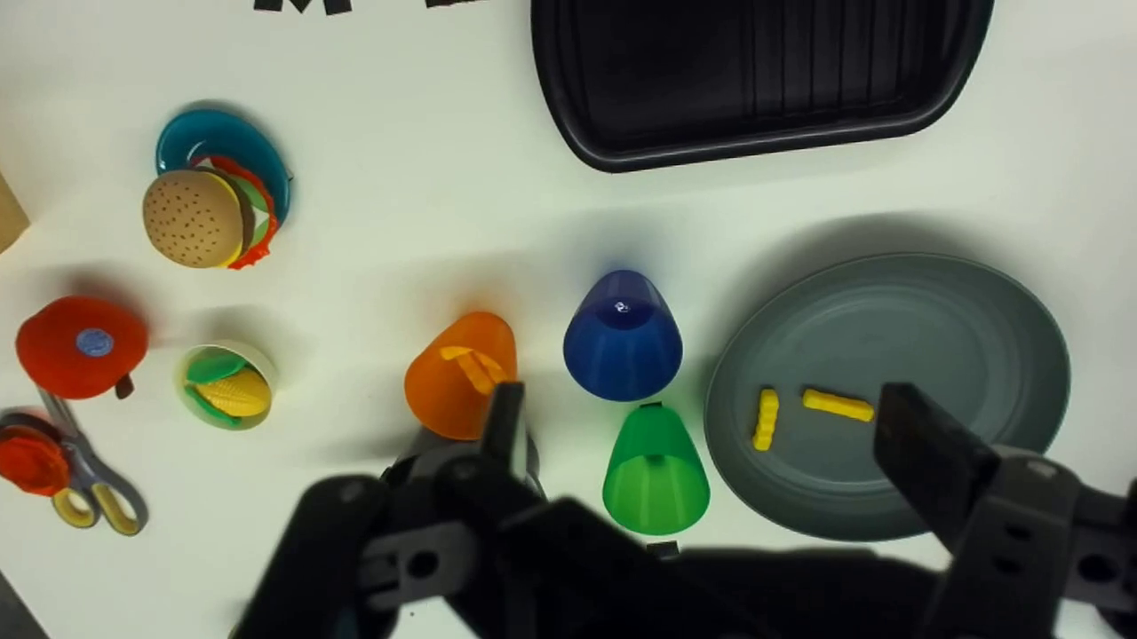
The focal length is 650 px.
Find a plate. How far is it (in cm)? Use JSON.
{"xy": [968, 329], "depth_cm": 47.8}
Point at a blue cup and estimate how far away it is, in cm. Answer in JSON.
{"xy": [622, 341], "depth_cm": 49.1}
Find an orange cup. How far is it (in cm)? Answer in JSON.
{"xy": [446, 391], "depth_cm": 48.9}
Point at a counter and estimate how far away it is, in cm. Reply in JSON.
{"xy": [400, 133], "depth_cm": 45.4}
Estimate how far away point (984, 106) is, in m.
0.41
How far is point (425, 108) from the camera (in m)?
0.45
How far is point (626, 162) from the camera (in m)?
0.42
